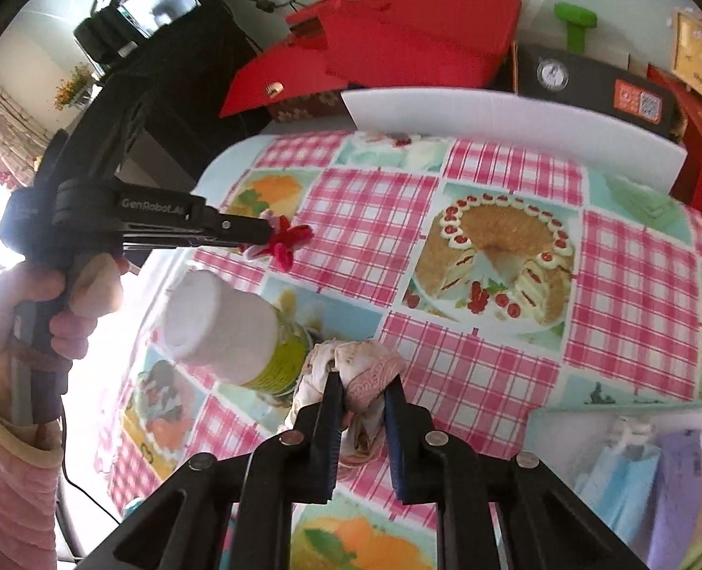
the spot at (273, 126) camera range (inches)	23.6
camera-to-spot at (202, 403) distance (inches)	9.2
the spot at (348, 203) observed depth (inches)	10.4
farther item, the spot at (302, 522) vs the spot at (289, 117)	spot at (289, 117)
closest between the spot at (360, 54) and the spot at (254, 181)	spot at (360, 54)
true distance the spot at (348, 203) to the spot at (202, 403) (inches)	8.9
